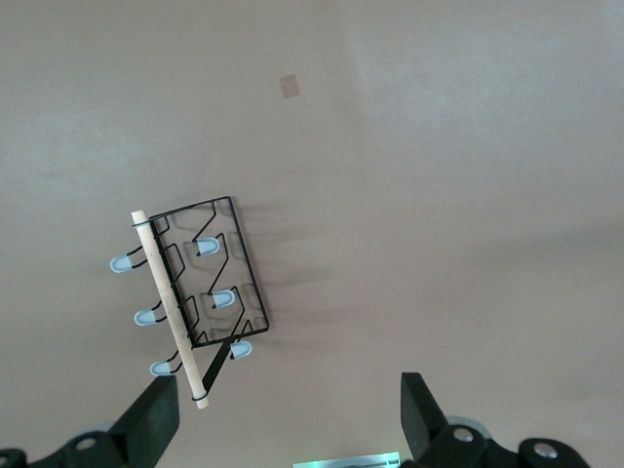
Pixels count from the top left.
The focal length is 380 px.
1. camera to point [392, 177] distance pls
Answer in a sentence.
It's roughly 577 mm from the lens.
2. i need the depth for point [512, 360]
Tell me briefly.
Maybe 633 mm.
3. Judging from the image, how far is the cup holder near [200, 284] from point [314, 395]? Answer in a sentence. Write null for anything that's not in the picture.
I'd say 273 mm.
